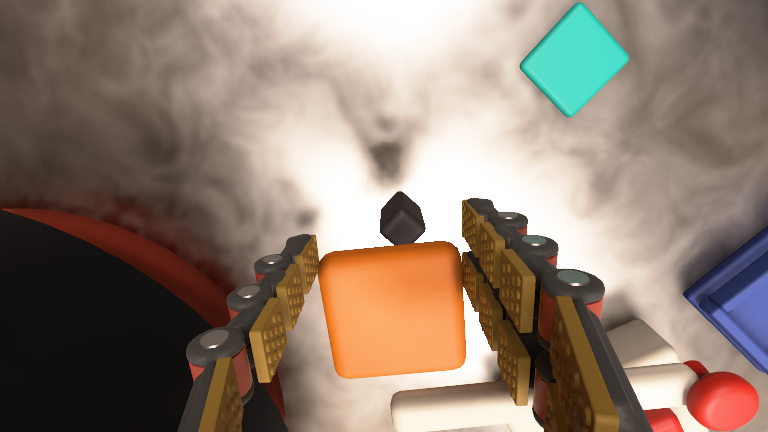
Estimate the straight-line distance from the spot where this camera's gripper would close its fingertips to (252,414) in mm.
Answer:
180

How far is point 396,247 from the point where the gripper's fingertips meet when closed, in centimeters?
2.0

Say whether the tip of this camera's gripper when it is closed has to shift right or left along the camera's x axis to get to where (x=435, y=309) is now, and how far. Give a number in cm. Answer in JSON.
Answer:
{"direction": "right", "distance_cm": 2.2}

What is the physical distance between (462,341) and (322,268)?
79 millimetres

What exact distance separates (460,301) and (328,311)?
0.210ft

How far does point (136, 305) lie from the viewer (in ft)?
0.791

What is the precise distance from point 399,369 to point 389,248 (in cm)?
6.3

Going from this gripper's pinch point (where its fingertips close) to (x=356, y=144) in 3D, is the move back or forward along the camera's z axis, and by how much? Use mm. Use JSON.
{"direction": "forward", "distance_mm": 160}

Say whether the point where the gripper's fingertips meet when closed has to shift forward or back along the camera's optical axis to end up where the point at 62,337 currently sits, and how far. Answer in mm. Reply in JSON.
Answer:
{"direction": "forward", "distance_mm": 30}

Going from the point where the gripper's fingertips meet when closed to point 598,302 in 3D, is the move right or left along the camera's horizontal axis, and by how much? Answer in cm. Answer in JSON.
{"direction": "right", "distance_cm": 5.0}

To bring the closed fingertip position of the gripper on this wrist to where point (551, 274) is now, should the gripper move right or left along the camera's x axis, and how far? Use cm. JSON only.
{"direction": "right", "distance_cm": 4.2}

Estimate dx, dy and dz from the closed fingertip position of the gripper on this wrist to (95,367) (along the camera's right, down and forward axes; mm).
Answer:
(-150, 56, 30)

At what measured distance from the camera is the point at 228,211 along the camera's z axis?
1.139 ft

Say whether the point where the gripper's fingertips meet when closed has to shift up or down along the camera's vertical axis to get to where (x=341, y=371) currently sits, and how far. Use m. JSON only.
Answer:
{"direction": "down", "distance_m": 0.058}

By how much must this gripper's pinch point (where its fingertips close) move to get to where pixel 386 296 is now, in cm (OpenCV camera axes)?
(-0.1, 1.7, 1.5)

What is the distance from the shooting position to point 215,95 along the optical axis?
0.316 metres

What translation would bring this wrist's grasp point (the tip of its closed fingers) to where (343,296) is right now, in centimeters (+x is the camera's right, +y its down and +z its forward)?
(-2.2, 1.7, 1.6)

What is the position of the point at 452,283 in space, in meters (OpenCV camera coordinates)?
(0.032, 0.032, 0.181)

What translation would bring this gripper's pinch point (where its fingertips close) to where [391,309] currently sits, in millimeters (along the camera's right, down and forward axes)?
(1, 24, 18)

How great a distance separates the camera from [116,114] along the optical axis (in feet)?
1.055
